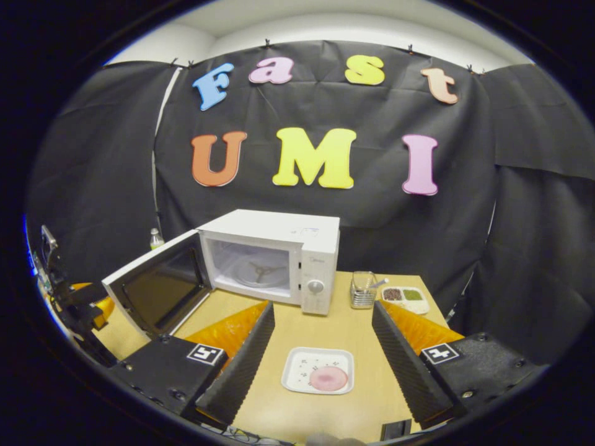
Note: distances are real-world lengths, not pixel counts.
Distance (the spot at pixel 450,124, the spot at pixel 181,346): 108.5 cm
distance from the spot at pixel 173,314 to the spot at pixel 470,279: 132.2 cm
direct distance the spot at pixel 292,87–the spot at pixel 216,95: 38.6 cm
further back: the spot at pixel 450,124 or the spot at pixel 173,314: The spot at pixel 450,124
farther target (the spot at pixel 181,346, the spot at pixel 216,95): The spot at pixel 216,95
